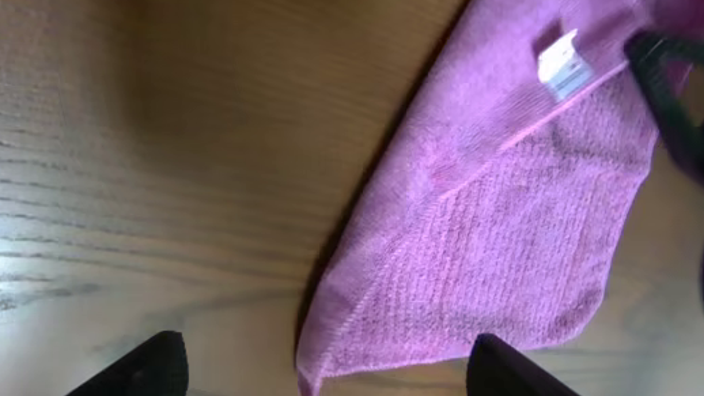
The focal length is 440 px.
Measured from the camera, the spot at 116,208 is 17.6 cm away.
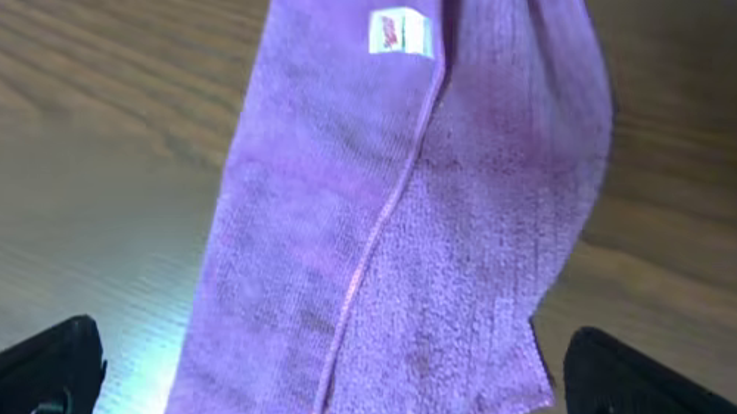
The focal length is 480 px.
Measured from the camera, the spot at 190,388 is 24.0 cm away.
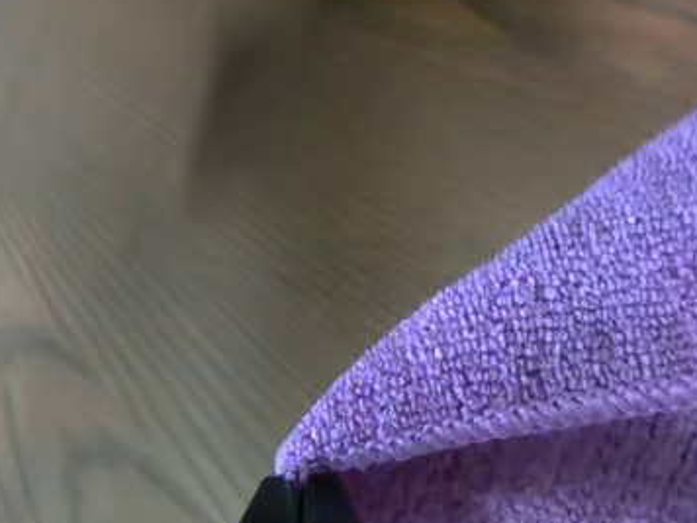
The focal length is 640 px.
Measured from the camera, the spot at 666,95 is 16.5 cm away.
